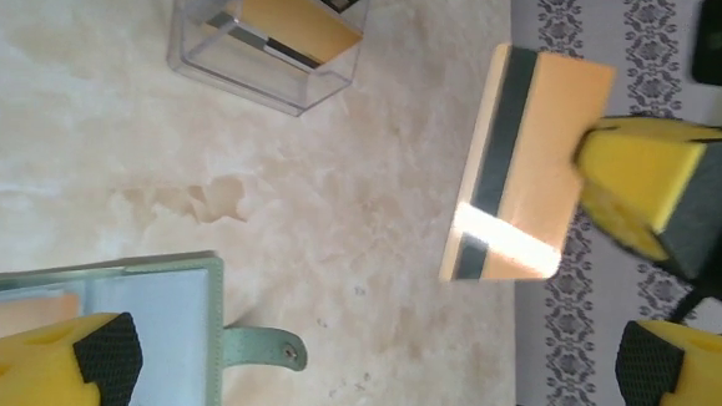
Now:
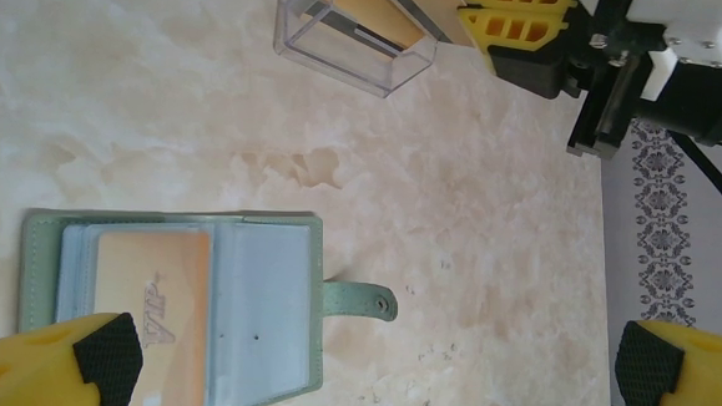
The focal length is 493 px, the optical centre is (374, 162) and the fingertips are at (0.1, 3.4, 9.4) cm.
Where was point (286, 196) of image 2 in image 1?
[179, 235]
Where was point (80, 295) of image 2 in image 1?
out of view
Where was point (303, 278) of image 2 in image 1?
[199, 330]
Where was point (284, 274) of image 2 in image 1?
[176, 329]
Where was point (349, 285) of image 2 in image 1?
[253, 331]
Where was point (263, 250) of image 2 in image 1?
[150, 304]
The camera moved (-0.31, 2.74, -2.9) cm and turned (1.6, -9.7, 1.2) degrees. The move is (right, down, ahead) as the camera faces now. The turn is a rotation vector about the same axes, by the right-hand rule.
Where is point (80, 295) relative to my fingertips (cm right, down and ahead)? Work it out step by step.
Match in image 1: out of view, so can't triangulate
Depth by eye ≈ 20.2 cm
Right of the camera ≈ -12.2 cm
Down from the camera ≈ 5.6 cm
From the fingertips = (right, down, depth) − fingertips = (-12.2, 5.6, 20.2) − (0.1, 3.4, 9.4) = (-12.3, 2.2, 10.8) cm
Is that point where the fingertips would close? no
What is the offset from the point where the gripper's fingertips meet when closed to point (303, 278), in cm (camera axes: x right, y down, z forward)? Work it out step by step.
Match in image 1: (199, 330)
Lens distortion: small
Corrected for the turn = (199, 330) rotated by (-1.6, 9.7, -1.2) degrees = (291, 341)
Disparity in y = 341 − 278 = 63 px
Pixels from centre = 341 − 162 = 179 px
Depth = (focal length × move down − pixels from centre × move ahead) / disparity = (493 × 2.74 − 179 × (-2.9)) / 63 = (1350.82 − (-519.1)) / 63 = 1869.92 / 63 = 29.7 cm
Right of the camera = (x − centre x) × depth / focal length = (303 − 374) × 29.7 / 493 = -4.3 cm
Down from the camera = (y − centre y) × depth / focal length = (278 − 162) × 29.7 / 493 = 7.0 cm
From the fingertips = (right, down, depth) − fingertips = (-4.3, 7.0, 29.7) − (0.1, 3.4, 9.4) = (-4.4, 3.6, 20.3) cm
Is that point where the fingertips would close? no
